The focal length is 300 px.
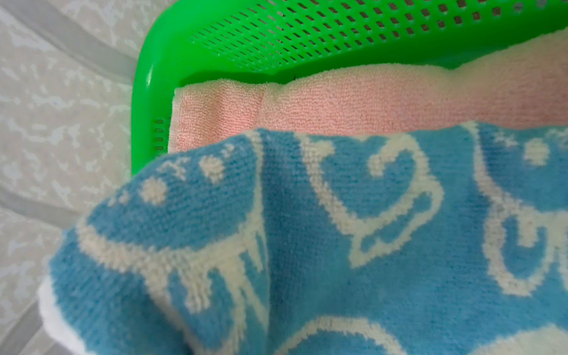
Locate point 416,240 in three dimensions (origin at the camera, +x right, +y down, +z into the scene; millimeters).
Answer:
(44, 20, 115)

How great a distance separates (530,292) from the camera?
0.113m

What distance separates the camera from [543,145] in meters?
0.112

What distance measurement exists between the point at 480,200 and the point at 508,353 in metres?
0.050

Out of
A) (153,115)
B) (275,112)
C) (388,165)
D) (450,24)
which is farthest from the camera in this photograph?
(153,115)

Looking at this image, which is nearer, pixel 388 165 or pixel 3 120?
pixel 388 165

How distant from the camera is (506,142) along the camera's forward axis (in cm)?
11.5

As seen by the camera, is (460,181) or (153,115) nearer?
(460,181)

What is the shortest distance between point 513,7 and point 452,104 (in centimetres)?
4.4

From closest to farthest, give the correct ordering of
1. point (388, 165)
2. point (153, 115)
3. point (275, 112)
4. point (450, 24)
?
point (388, 165) → point (450, 24) → point (275, 112) → point (153, 115)

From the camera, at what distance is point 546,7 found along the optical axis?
0.148 metres

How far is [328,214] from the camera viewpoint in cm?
10.1

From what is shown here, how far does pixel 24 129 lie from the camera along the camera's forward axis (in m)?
0.190

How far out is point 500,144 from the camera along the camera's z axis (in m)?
0.115

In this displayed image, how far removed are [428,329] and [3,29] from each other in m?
0.284

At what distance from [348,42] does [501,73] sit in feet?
0.262

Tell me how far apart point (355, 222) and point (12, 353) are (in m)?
0.285

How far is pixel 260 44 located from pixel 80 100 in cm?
14.7

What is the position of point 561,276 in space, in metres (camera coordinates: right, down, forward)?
(0.083, 0.028, 0.109)

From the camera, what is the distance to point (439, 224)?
115 millimetres

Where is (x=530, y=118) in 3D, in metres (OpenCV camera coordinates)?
(0.095, -0.022, 0.138)

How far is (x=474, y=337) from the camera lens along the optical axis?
0.397 ft
